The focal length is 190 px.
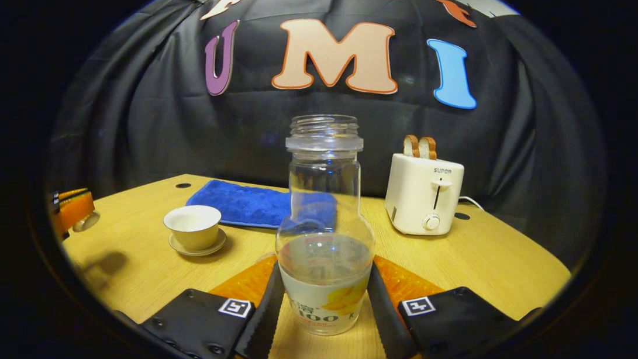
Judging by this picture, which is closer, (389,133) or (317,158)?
(317,158)

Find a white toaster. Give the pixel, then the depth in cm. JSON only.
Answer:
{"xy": [424, 193], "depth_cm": 29.4}

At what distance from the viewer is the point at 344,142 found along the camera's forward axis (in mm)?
79

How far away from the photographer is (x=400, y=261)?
0.808ft

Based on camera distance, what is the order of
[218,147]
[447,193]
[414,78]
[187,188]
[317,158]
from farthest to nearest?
[218,147]
[187,188]
[414,78]
[447,193]
[317,158]

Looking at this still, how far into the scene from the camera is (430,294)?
67 millimetres

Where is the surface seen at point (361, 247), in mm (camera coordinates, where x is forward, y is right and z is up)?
(89, 22, -40)

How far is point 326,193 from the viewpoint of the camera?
3.26 inches

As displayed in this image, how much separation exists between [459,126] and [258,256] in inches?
25.31

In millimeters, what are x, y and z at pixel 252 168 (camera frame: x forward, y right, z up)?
(616, -231, 44)

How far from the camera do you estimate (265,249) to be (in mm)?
268

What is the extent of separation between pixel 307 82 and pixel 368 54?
217 millimetres

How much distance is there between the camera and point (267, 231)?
32.5cm

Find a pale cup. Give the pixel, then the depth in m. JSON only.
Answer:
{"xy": [193, 226], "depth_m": 0.214}

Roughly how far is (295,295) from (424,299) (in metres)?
0.074

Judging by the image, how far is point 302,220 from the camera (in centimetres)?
9.0

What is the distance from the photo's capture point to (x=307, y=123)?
79 millimetres

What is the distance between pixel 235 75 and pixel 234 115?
0.559ft

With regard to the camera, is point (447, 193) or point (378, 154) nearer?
point (447, 193)
